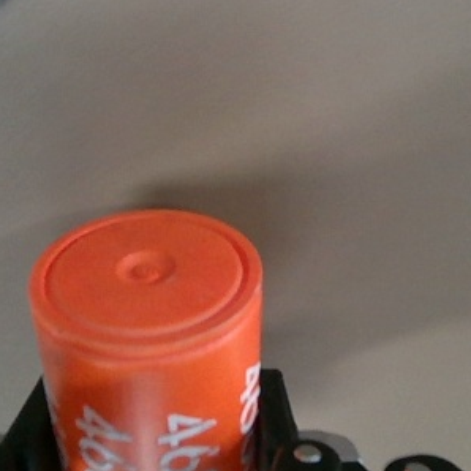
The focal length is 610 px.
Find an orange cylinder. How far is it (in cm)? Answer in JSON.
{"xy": [144, 297], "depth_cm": 11.1}
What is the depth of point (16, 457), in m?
0.12
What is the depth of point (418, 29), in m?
0.13
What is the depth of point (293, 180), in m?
0.15
